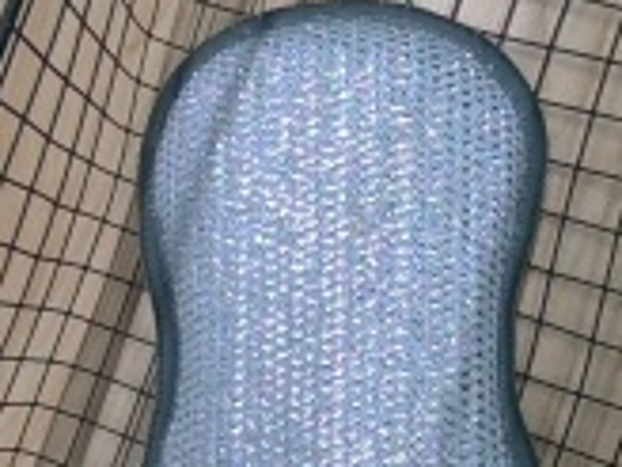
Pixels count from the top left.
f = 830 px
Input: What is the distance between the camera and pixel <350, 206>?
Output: approx. 19.6 cm
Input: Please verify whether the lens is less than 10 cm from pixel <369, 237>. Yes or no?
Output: no
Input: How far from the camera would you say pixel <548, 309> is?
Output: approx. 20.3 cm
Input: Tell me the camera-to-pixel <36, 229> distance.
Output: approx. 22.4 cm
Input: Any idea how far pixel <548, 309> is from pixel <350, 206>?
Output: approx. 5.4 cm
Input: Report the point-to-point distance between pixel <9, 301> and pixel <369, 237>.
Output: approx. 10.2 cm
